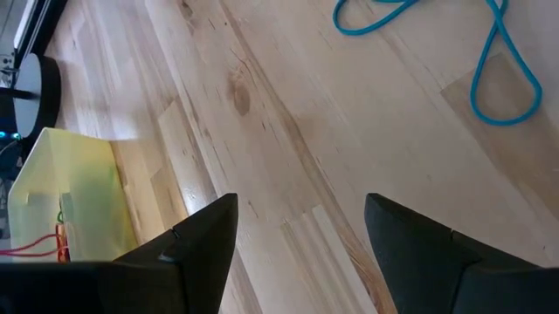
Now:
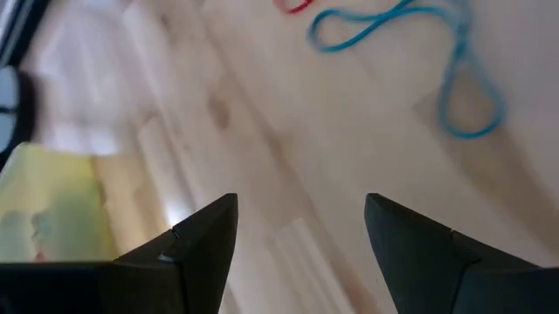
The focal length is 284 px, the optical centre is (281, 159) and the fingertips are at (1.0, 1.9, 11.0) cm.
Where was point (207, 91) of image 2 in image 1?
[227, 77]
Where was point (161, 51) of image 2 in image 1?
[180, 37]
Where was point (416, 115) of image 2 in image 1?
[445, 102]
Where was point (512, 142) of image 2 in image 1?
[552, 130]
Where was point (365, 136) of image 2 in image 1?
[390, 123]
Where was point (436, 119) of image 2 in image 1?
[467, 106]
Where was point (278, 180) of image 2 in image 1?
[296, 167]
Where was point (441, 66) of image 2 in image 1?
[475, 49]
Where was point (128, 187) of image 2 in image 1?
[147, 172]
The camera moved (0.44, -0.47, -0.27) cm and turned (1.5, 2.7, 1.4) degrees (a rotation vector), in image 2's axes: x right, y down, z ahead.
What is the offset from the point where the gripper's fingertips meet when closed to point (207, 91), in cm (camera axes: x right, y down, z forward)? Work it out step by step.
Same point in image 1: (227, 77)
Lens distortion: small
Without the rotation = (227, 77) rotated by (-1.5, -2.7, -1.4) degrees = (212, 86)
Shift in x = 212 - 207 = 5 px, too small to triangulate
Depth ≈ 25.0 cm
Right of the camera = (x - centre x) * depth / focal length = (207 - 281) * 25.0 / 284 = -6.5 cm
Down from the camera = (y - centre y) * depth / focal length = (91 - 159) * 25.0 / 284 = -6.0 cm
From the fingertips = (right, down, depth) - fingertips = (-6.5, -6.0, 25.0) - (1.0, 1.9, 11.0) = (-7.5, -7.9, 14.0) cm
Is that point where the fingertips would close? no
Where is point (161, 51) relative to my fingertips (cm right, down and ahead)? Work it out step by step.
Same point in image 1: (180, 37)
Lens distortion: small
Without the rotation = (180, 37) rotated by (-1.5, -2.7, -1.4) degrees = (163, 46)
Shift in y = 46 - 51 = -5 px, too small to triangulate
Depth ≈ 28.9 cm
Right of the camera ≈ -12.4 cm
Down from the camera ≈ -11.1 cm
From the fingertips = (right, down, depth) - fingertips = (-12.4, -11.1, 28.9) - (1.0, 1.9, 11.0) = (-13.4, -13.0, 17.9) cm
Is that point where the fingertips would close? no
